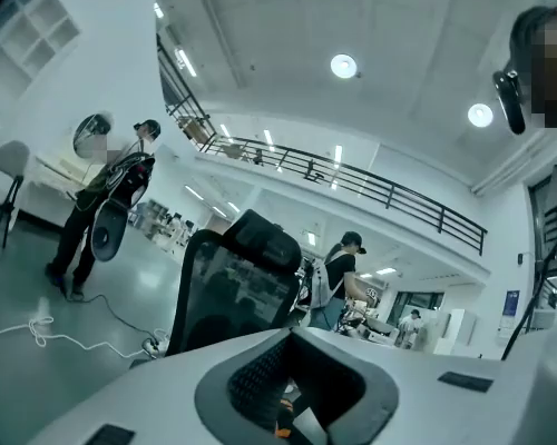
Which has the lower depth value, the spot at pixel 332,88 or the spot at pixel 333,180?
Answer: It's the spot at pixel 333,180.
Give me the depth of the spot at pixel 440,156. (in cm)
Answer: Approximately 314 centimetres.
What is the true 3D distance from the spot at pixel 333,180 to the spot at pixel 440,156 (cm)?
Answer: Roughly 303 centimetres in a straight line.
